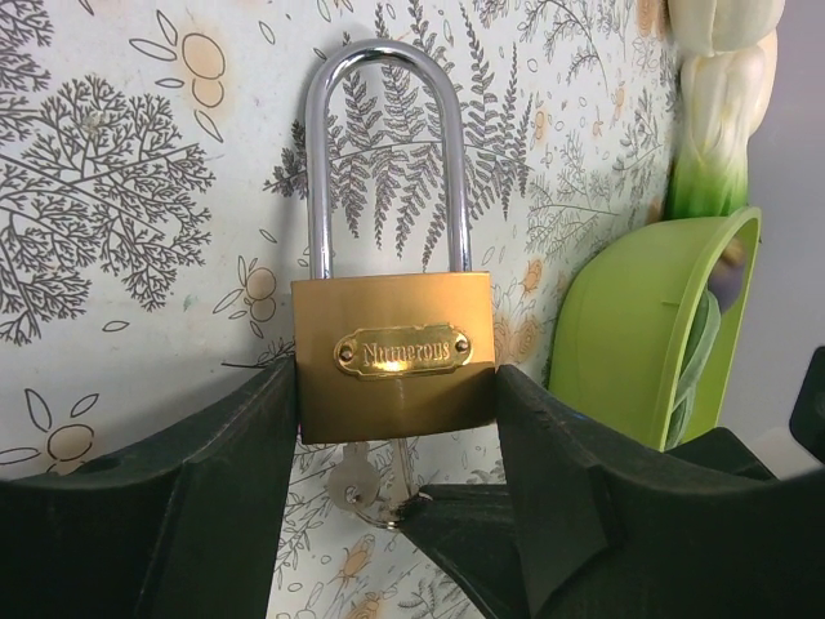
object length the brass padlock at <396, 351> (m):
0.115
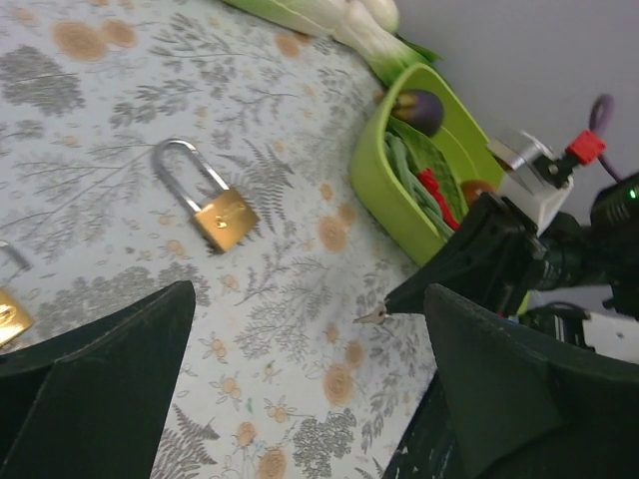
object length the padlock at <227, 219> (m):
0.115
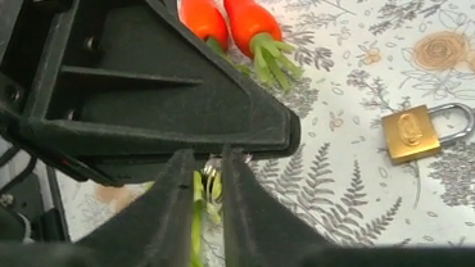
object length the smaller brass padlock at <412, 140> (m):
0.057
